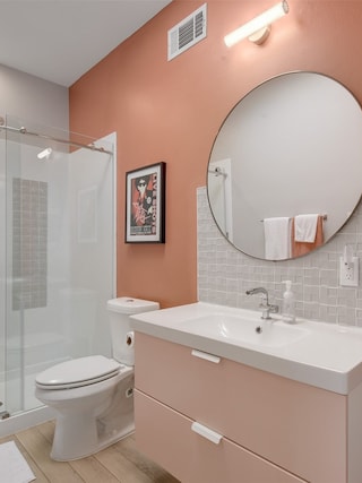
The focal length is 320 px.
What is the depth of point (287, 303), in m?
1.43
